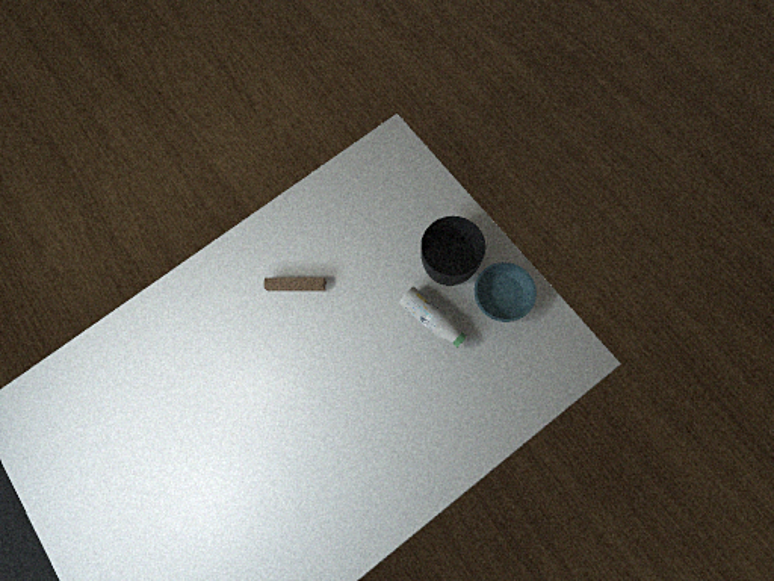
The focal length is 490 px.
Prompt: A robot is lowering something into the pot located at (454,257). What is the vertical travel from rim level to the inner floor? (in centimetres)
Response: 9

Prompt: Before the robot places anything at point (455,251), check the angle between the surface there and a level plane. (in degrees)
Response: 0

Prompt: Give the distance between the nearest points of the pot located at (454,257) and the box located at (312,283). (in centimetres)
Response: 20

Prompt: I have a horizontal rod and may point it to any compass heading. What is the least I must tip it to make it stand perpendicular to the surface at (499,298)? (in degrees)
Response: 90

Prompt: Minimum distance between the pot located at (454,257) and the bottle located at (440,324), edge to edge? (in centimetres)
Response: 4

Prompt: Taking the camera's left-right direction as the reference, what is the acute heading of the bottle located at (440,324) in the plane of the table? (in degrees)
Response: 41

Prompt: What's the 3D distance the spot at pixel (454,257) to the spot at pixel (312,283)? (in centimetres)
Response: 30

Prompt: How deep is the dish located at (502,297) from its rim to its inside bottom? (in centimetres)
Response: 3

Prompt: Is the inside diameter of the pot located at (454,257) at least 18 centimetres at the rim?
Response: No

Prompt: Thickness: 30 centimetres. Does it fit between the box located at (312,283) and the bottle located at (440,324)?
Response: No

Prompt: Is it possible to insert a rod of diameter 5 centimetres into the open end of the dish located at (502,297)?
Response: Yes

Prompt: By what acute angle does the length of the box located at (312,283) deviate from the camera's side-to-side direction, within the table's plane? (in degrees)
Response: 1

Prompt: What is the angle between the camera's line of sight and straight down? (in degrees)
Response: 15

